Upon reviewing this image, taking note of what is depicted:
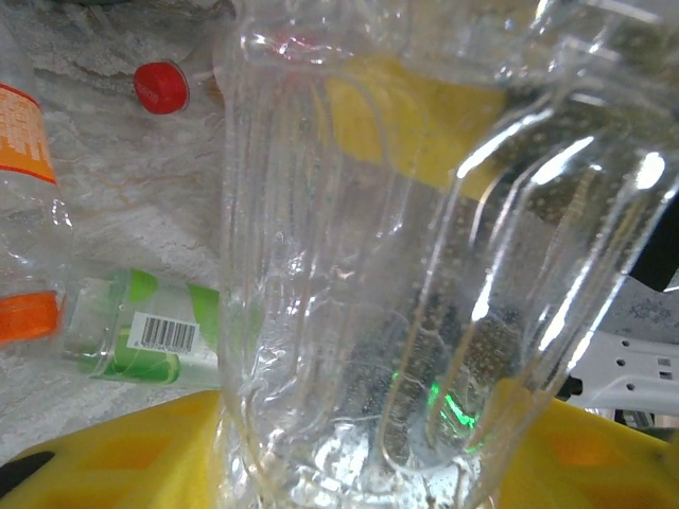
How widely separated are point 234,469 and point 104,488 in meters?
0.032

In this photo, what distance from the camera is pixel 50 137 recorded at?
0.783 feet

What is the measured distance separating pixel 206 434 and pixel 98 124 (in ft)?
0.844

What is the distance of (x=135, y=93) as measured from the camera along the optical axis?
28.1cm

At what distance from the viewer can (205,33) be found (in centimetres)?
33.3

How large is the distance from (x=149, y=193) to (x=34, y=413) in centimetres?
14.0

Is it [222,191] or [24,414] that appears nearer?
[24,414]

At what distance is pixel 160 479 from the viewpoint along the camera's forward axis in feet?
0.184

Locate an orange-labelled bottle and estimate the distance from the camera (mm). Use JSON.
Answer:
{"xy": [21, 148], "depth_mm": 181}

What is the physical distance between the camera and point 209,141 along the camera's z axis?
12.46 inches

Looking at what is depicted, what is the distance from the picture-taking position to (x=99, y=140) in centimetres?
25.8

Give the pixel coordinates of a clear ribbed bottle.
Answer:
(403,265)

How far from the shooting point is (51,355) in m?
0.189

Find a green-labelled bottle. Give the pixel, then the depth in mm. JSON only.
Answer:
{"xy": [149, 329], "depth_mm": 201}

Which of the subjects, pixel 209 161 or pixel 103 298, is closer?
pixel 103 298

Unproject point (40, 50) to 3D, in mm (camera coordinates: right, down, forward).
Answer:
(-181, -122, 245)

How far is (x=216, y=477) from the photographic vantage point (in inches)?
2.90

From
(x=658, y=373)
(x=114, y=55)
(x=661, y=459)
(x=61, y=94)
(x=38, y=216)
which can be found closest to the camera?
(x=661, y=459)

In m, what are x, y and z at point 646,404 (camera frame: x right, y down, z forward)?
(0.225, 0.112, 0.307)

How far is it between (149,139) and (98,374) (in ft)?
0.532
